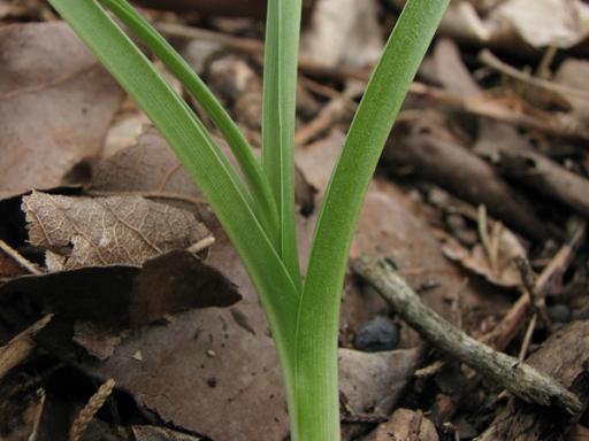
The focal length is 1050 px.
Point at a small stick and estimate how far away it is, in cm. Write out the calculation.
Location: (464, 343)
Edge pixels: (353, 265), (576, 412)
Size in the image = sqrt((576 - 353)^2 + (412 - 265)^2) = 267 px
Actual size ≈ 6.7 cm
Distance = focal length * actual size / size in the image = 1050 * 6.7 / 267 = 26.3 cm
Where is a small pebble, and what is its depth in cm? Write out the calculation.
Location: (377, 335)
Edge pixels: (354, 343), (398, 329)
Size in the image = sqrt((398 - 354)^2 + (343 - 329)^2) = 46 px
Actual size ≈ 1.2 cm
Distance = focal length * actual size / size in the image = 1050 * 1.2 / 46 = 27.4 cm
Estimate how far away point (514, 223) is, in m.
0.340
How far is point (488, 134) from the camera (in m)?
0.369
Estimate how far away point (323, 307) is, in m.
0.238
